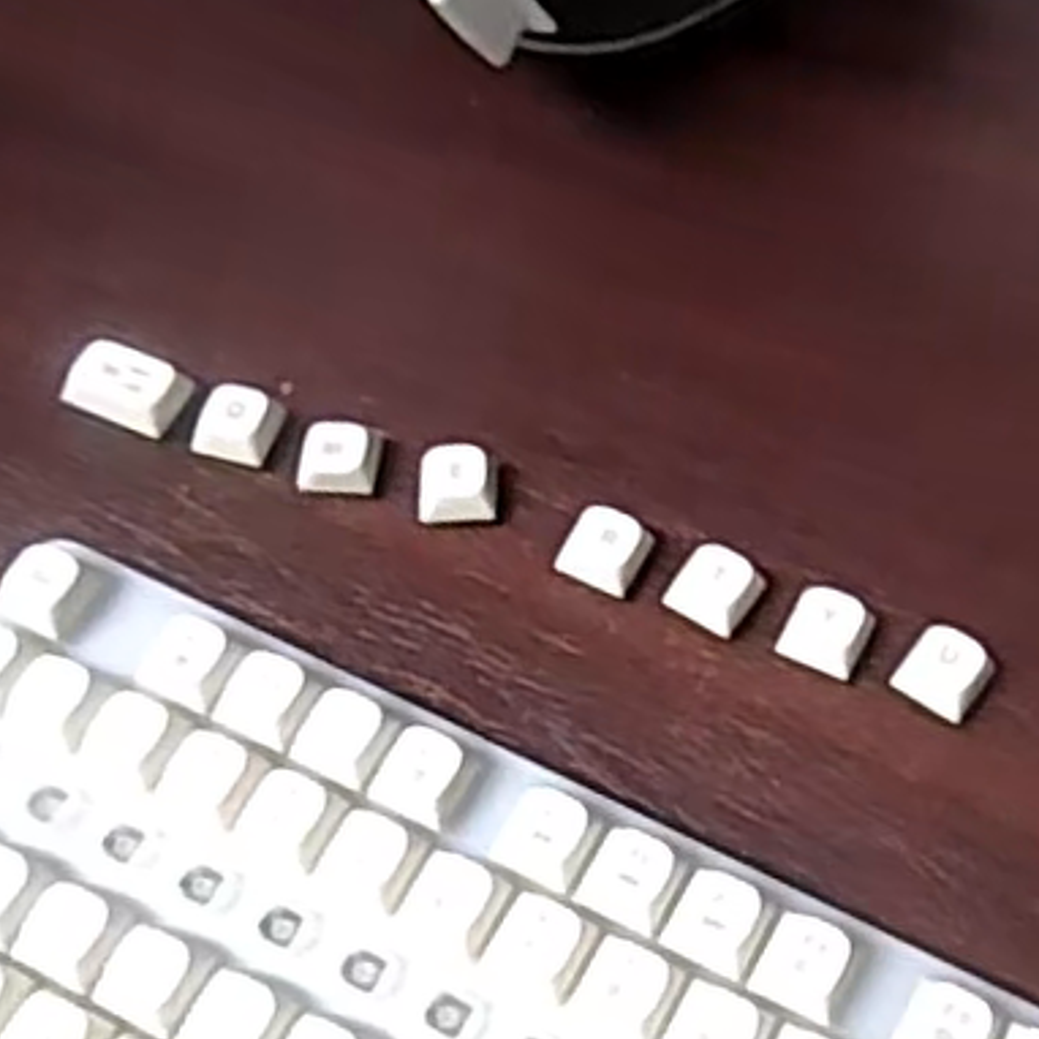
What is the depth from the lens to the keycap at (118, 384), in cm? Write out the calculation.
Opposite edges: (70, 364), (183, 411)
Real size across the line of sight: about 2.9 cm
Apparent size = sqrt((183 - 70)^2 + (411 - 364)^2) = 122 px
Focal length: about 1650 px
Distance from the camera = focal length * real size / apparent size = 1650 * 2.9 / 122 = 39.2 cm
